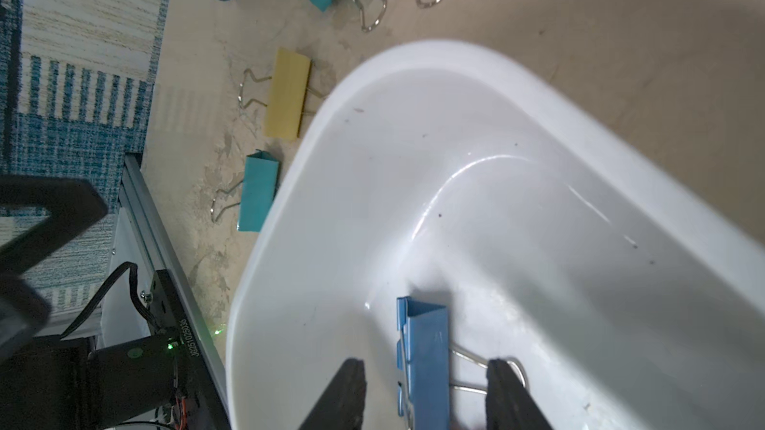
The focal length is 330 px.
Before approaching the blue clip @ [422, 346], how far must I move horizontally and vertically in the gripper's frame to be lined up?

Move 0.2 centimetres to the left and 2.4 centimetres down.

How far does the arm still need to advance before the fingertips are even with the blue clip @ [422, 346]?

Something like 3.1 centimetres.

